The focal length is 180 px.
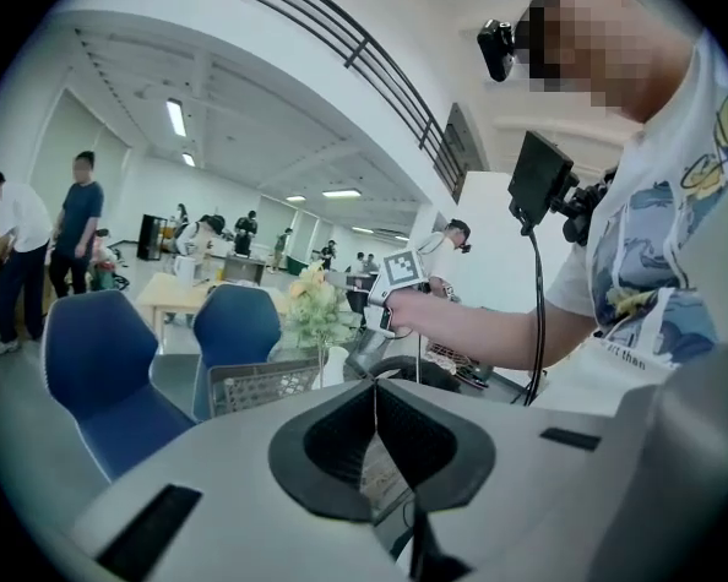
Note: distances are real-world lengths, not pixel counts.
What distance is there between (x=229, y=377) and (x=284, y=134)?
3286 millimetres

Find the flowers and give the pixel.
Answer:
(310, 311)

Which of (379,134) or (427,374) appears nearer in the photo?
(427,374)

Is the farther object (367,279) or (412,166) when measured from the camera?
(412,166)

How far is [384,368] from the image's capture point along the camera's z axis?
42.31 inches

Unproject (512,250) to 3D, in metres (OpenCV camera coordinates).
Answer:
(2.568, -0.704, 2.621)

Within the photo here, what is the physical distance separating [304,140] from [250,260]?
2513 millimetres

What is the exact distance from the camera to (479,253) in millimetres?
3011

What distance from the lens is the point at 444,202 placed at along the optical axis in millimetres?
2930

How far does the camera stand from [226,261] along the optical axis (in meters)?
3.270

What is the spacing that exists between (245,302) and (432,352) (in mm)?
1727

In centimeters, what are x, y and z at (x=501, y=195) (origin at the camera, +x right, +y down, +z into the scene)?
(259.0, -181.8, 275.0)

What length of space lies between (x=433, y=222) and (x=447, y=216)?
0.557 meters

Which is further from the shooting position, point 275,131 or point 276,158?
point 276,158

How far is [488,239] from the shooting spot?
2.914m

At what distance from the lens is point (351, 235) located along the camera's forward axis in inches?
236.40

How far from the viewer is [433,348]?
1931 mm

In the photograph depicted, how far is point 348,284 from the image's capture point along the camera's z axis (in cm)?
34.6

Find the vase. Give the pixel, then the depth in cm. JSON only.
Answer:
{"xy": [332, 364], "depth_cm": 54.3}
